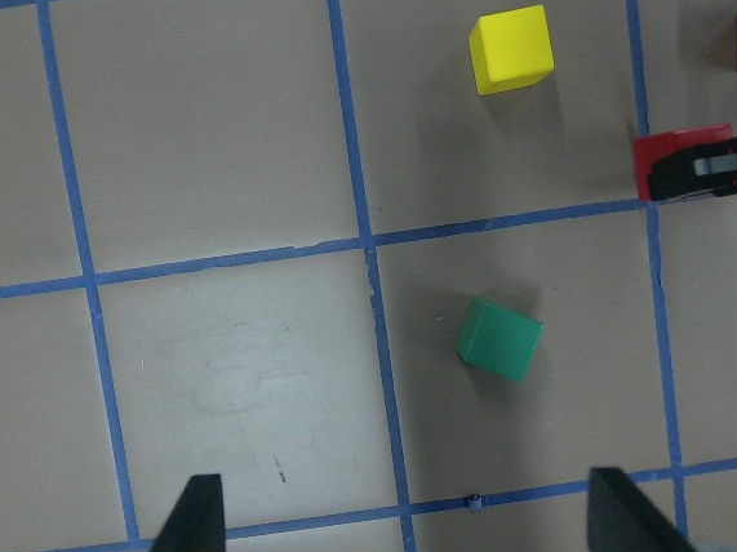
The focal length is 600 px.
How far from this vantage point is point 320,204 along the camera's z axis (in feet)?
1.66

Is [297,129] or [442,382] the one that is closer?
[297,129]

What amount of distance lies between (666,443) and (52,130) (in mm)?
591

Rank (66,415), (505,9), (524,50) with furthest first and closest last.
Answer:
(66,415) → (505,9) → (524,50)

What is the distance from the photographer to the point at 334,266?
51.2cm

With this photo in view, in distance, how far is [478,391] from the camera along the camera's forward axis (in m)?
0.53

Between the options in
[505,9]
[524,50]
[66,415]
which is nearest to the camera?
[524,50]

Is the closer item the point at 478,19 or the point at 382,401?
the point at 478,19

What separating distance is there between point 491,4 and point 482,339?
0.881 ft

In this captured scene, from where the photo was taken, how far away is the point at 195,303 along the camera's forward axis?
20.25 inches

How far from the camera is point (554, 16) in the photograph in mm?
484

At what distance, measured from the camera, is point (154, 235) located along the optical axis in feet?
1.66

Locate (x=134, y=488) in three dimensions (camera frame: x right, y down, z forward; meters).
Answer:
(-0.207, 0.188, 0.536)

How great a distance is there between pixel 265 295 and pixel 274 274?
2.1 cm

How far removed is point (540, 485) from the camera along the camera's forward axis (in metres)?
0.54

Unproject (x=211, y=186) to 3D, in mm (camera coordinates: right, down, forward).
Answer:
(-131, -75, 501)

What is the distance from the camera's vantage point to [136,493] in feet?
1.76

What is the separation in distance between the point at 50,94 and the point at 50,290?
0.16 metres

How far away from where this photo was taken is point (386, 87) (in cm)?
49.2

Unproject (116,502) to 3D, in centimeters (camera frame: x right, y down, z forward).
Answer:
(-22.4, 20.2, 53.8)

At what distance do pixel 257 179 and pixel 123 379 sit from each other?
8.24 inches

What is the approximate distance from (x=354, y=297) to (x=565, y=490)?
10.15 inches

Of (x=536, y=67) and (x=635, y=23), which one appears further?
(x=635, y=23)
